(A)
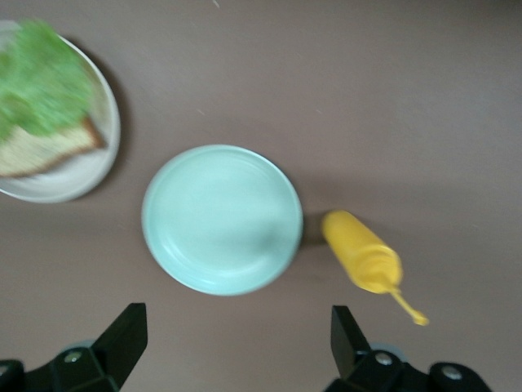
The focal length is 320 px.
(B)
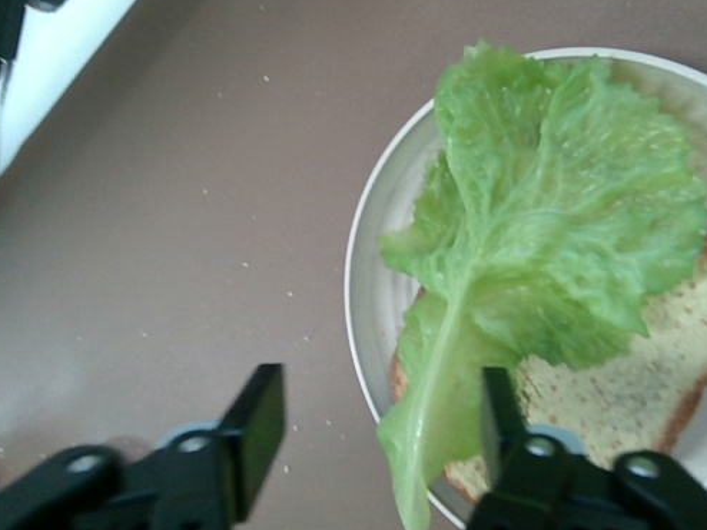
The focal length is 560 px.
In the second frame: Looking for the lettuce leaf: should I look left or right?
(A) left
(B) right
B
